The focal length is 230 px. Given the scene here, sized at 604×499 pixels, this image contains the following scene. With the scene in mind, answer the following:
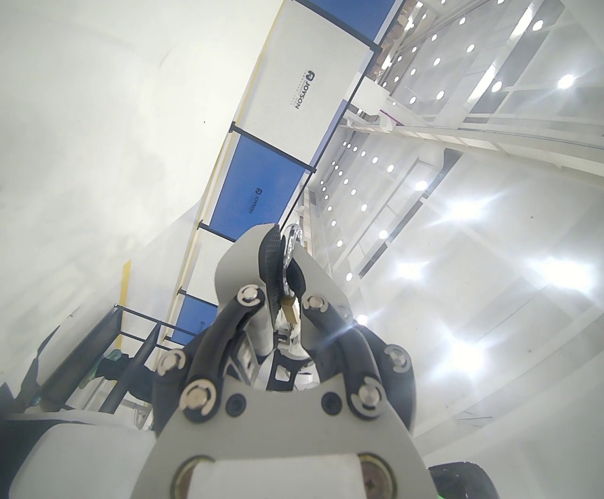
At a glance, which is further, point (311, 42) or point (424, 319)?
point (424, 319)

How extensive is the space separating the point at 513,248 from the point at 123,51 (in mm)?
5726

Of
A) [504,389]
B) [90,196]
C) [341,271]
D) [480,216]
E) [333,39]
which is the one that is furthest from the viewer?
[341,271]

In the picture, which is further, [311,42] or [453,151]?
[453,151]

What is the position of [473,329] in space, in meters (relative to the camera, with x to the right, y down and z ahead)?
(3.576, 1.570, 4.291)

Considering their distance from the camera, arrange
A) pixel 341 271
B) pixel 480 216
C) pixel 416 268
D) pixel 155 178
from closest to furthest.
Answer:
pixel 155 178, pixel 480 216, pixel 416 268, pixel 341 271

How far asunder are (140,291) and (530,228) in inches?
242.72

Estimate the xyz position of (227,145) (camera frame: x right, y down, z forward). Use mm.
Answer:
(-846, -1345, 2881)

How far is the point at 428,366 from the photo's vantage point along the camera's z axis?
15.674 ft

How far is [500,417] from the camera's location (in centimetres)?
355.7

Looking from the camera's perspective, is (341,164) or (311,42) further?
(341,164)

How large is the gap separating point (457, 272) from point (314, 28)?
201.64 inches

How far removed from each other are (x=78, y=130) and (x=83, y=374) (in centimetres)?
226.5

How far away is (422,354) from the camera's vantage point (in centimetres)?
496.9

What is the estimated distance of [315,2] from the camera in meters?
2.074

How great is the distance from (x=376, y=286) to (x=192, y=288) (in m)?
4.975

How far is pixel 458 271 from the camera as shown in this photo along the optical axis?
4.833 m

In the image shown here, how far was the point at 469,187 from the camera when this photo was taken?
507.1cm

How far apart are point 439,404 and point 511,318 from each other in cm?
224.6

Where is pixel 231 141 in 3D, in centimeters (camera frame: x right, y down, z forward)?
(-78.1, -138.3, 284.5)

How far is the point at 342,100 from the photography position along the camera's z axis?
8.191 ft

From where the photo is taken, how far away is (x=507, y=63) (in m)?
4.845

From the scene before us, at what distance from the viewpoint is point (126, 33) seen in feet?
0.498
